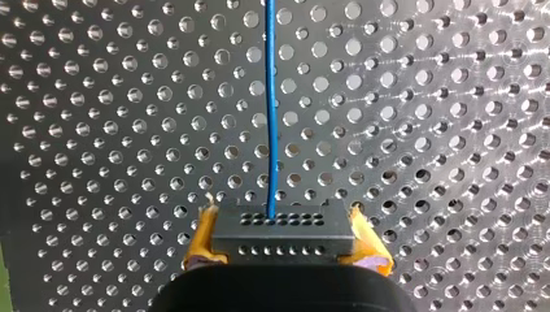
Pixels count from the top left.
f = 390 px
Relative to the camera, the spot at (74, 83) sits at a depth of 10.1 in.
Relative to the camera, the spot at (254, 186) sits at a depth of 10.2 in.
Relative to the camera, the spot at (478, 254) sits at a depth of 10.0 in.
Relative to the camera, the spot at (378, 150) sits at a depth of 9.7 in.
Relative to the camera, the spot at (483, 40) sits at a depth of 8.8 in.
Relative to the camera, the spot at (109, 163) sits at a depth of 10.5 in.
